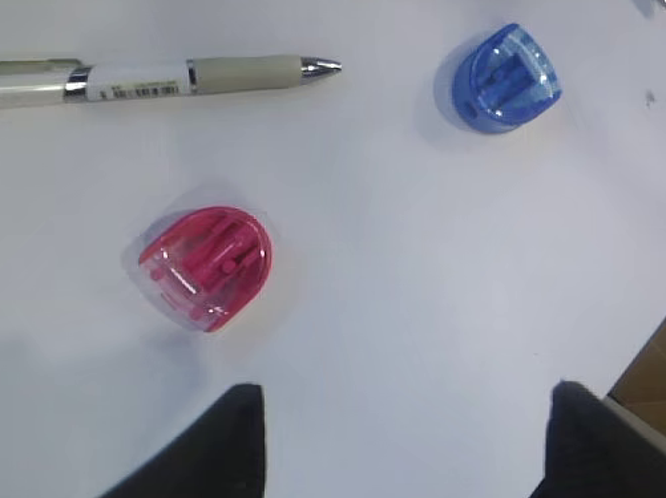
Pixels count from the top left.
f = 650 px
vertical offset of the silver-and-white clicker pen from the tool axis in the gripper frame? Up by 0.048 m.
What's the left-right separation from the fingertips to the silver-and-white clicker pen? Left by 0.130 m.
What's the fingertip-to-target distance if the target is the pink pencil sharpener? 0.125 m.
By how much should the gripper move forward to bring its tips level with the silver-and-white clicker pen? 0.116 m.
